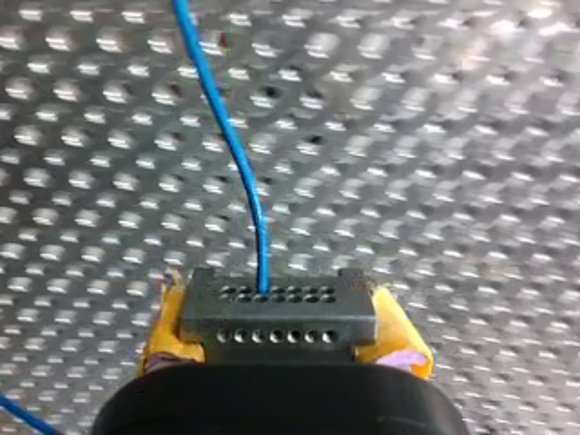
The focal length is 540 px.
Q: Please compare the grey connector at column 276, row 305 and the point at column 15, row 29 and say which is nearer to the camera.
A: the grey connector at column 276, row 305
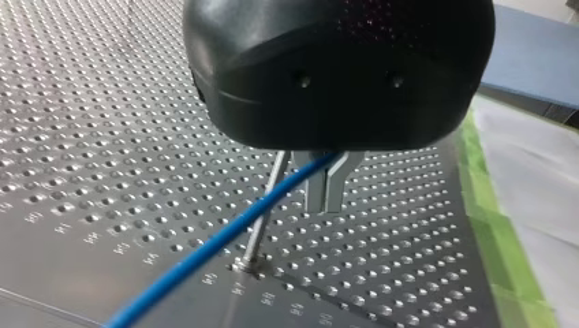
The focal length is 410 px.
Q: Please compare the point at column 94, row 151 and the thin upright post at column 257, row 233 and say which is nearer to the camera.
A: the thin upright post at column 257, row 233
